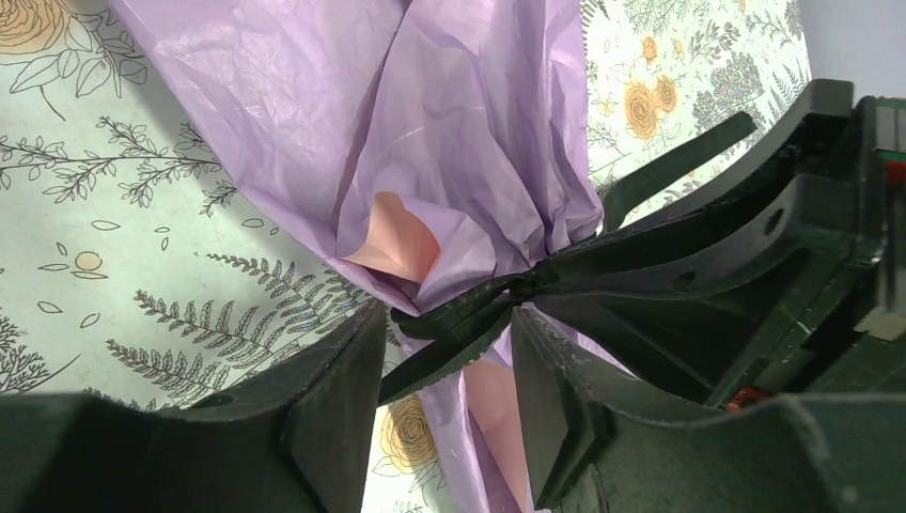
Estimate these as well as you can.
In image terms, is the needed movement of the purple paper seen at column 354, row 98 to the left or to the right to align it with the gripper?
right

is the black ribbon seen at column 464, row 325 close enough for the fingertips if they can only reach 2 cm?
No

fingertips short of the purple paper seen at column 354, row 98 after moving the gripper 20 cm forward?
No

